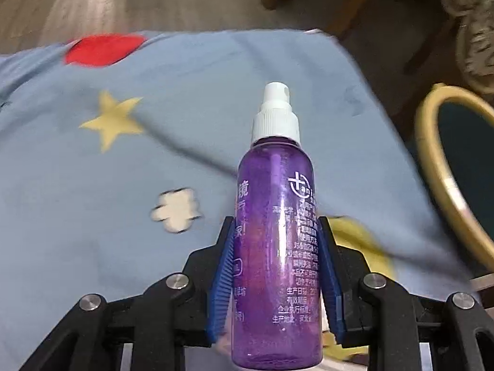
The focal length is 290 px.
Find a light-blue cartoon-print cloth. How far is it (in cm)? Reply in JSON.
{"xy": [40, 219], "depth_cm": 14.7}
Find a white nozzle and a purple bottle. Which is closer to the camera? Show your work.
White nozzle: at (276, 121), depth ≈ 12.8 cm
Purple bottle: at (276, 286), depth ≈ 8.8 cm
Compare the depths: 8.8 < 12.8
Answer: purple bottle
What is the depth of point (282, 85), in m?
0.15
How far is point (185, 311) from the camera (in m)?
0.07
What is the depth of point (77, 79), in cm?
20.5
